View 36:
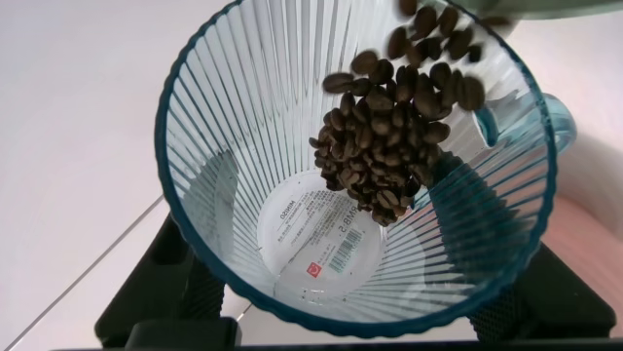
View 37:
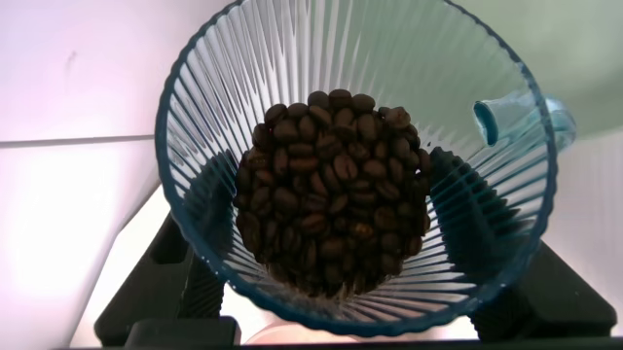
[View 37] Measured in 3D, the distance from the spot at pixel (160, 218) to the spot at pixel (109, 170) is 2.9 in.
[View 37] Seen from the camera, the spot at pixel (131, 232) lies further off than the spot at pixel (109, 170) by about 2.8 in.
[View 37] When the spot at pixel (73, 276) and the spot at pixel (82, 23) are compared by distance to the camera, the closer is the spot at pixel (82, 23).
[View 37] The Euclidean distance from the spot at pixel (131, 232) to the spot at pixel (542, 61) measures 15.7 in.
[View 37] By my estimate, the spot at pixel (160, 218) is 13.1 in from the camera.
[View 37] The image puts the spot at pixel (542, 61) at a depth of 6.8 in.
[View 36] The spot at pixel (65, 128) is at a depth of 10.4 in.
